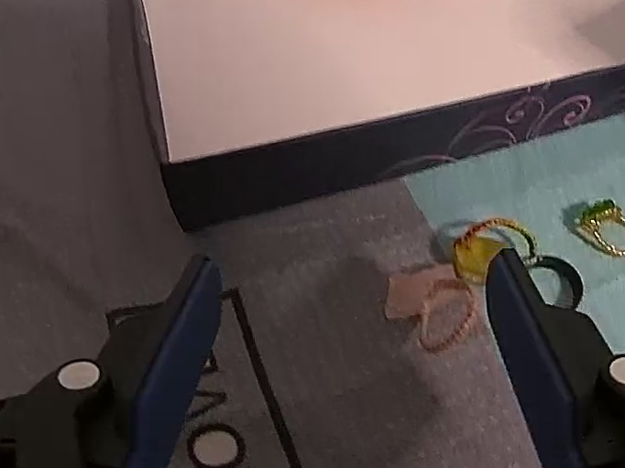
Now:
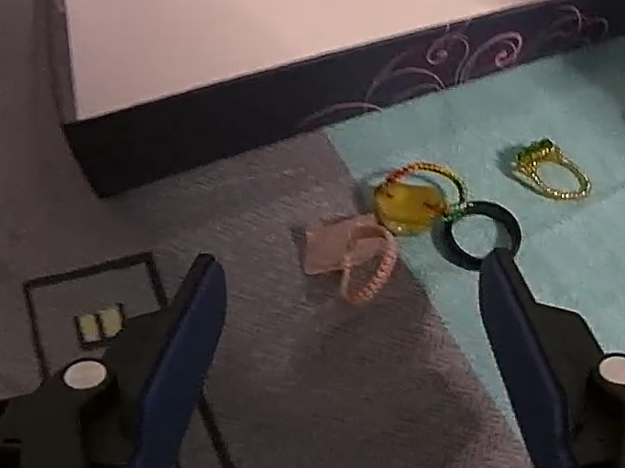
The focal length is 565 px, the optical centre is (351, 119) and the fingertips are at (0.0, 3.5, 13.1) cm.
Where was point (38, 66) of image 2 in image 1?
[118, 90]
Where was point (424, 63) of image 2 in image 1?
[502, 122]
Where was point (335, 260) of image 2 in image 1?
[415, 306]
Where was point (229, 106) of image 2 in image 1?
[319, 155]
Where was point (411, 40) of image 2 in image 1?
[493, 101]
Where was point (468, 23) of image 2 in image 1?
[546, 86]
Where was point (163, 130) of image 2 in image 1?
[254, 172]
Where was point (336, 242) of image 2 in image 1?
[416, 290]
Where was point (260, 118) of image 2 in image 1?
[349, 167]
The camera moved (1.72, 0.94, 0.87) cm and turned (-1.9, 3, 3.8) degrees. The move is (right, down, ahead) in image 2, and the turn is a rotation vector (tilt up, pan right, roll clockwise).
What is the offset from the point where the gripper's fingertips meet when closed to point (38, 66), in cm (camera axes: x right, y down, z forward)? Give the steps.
Match in image 1: (118, 90)
Lens distortion: too large to triangulate
Estimated depth ≈ 19.1 cm
Right of the camera ≈ -11.9 cm
Down from the camera ≈ -2.0 cm
Offset = (right, down, depth) - fingertips = (-11.9, -2.0, 19.1) - (0.0, 3.5, 13.1) = (-11.9, -5.5, 6.0) cm
If I closed now, would that point be between the fingertips? no
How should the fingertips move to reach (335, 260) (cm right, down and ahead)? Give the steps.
Match in image 1: (415, 306)
Lens distortion: small
Without the rotation = (415, 306) rotated by (1.9, -3, -3.8) degrees = (396, 281)
Parallax in x = 396 - 335 = 61 px
Pixels from centre = 396 - 351 = 45 px
Depth = (focal length * move right - pixels from centre * move ahead) / parallax = (565 * 1.72 - 45 * 0.87) / 61 = (971.8 - 39.15) / 61 = 932.65 / 61 = 15.3 cm
Right of the camera = (x - centre x) * depth / focal length = (335 - 351) * 15.3 / 565 = -0.4 cm
Down from the camera = (y - centre y) * depth / focal length = (260 - 119) * 15.3 / 565 = 3.8 cm
Offset = (right, down, depth) - fingertips = (-0.4, 3.8, 15.3) - (0.0, 3.5, 13.1) = (-0.4, 0.3, 2.2) cm
If I closed now, would that point be between the fingertips? no
